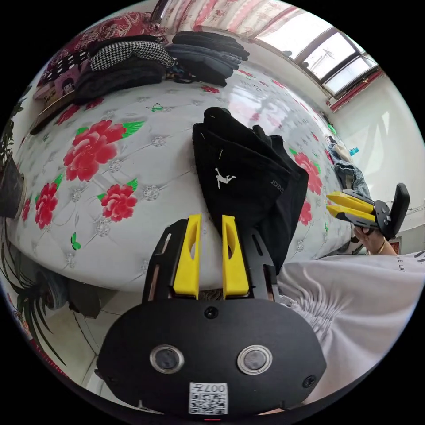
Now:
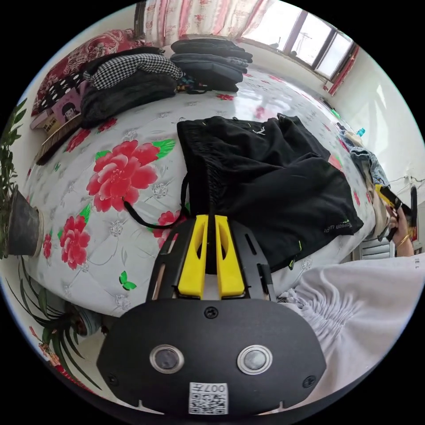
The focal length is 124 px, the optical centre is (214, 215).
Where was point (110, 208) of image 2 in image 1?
[76, 177]
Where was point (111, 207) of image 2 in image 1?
[77, 177]
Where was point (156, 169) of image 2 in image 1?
[118, 147]
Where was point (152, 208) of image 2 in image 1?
[105, 180]
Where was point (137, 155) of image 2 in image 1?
[106, 134]
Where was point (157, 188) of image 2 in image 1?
[113, 164]
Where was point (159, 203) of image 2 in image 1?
[111, 177]
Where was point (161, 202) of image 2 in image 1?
[113, 176]
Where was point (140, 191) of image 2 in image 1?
[100, 165]
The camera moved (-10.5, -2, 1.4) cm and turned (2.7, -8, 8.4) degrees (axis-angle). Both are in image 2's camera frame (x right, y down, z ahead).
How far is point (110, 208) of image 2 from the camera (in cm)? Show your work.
In image 1: (76, 177)
Lens distortion: too large to triangulate
Depth by eye ≈ 23.7 cm
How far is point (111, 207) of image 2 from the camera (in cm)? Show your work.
In image 1: (77, 177)
Lens distortion: too large to triangulate
Depth by eye ≈ 23.8 cm
